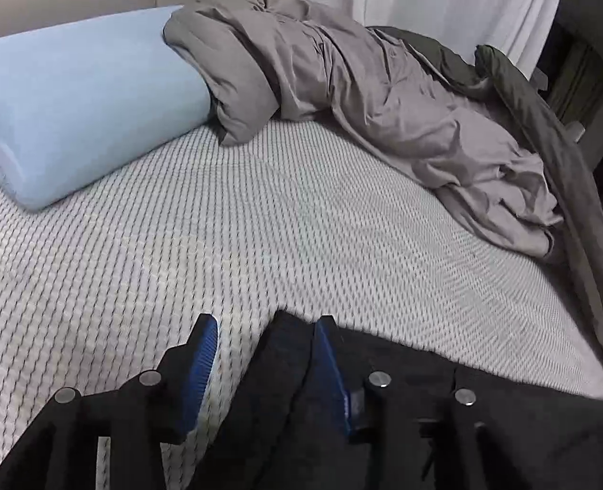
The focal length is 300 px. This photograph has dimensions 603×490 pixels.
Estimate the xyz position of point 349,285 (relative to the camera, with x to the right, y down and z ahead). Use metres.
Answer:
(0.061, 0.050, 0.371)

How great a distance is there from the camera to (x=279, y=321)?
27.1 cm

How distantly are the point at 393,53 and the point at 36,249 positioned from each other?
3.082 ft

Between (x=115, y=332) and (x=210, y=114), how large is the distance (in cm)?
40.3

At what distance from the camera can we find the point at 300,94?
56.7 centimetres

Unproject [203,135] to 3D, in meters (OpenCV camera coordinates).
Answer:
(-0.172, -0.199, 0.497)

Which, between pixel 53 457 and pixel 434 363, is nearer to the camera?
pixel 53 457

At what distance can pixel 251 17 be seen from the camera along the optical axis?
0.46m

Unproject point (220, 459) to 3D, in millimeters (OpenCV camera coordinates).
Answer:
(-55, 156, 172)

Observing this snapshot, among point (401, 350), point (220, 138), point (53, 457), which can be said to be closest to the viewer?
point (53, 457)

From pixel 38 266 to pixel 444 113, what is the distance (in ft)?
2.48

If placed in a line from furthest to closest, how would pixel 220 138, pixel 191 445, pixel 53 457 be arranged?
pixel 220 138, pixel 191 445, pixel 53 457

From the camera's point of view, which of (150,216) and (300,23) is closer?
(150,216)

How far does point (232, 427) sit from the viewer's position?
193 millimetres

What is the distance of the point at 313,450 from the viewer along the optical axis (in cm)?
19.8

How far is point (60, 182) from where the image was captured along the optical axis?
10.04 inches

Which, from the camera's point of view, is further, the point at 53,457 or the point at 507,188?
the point at 507,188

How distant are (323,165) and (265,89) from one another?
0.18 metres

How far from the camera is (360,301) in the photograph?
35.8 cm

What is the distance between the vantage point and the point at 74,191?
0.977ft

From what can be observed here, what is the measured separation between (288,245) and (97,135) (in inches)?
11.19

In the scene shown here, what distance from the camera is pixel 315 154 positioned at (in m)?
0.56

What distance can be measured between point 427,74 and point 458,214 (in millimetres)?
520
